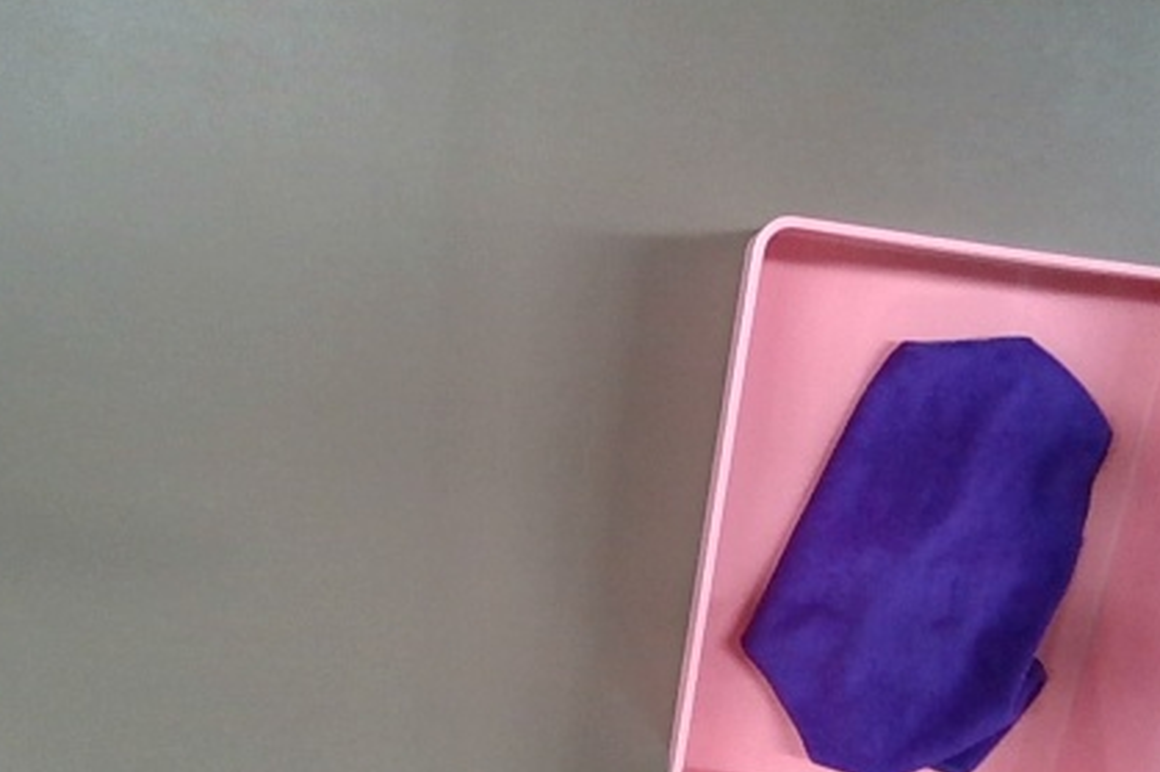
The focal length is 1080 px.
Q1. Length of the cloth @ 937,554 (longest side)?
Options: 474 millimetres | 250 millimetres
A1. 250 millimetres

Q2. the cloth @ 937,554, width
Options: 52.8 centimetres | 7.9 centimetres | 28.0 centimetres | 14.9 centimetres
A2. 14.9 centimetres

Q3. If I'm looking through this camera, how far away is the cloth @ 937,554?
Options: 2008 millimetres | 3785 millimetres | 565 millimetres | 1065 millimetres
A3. 565 millimetres

